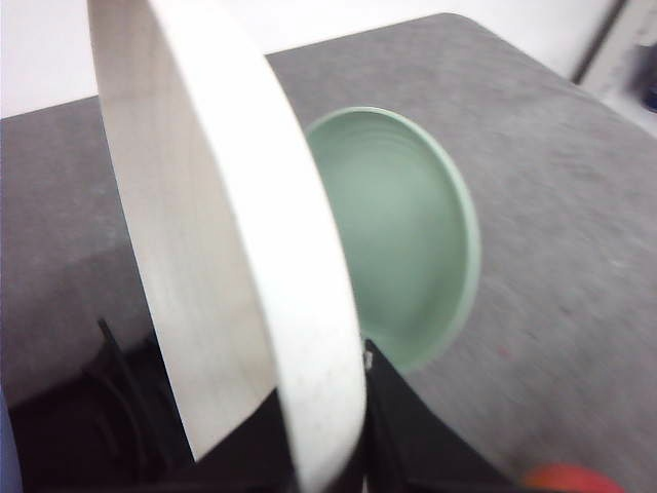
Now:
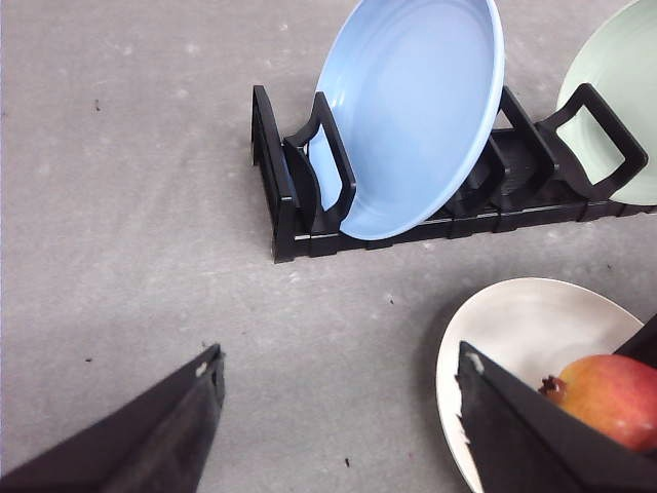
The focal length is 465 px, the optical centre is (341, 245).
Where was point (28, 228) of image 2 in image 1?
out of view
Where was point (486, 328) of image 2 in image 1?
out of view
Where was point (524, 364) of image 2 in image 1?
out of view
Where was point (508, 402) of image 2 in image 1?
on the gripper
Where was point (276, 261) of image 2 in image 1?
out of view
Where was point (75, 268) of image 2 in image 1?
out of view
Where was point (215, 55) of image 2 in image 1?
out of view
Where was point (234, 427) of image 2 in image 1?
out of view
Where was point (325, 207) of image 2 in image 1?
out of view
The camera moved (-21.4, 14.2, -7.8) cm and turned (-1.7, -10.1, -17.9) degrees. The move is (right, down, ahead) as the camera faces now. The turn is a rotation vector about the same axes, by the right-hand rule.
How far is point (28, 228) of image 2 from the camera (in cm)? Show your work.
Same point in image 1: out of view, so can't triangulate
Depth ≈ 35.6 cm
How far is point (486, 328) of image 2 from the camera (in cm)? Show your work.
Same point in image 1: out of view, so can't triangulate
Depth ≈ 37.0 cm
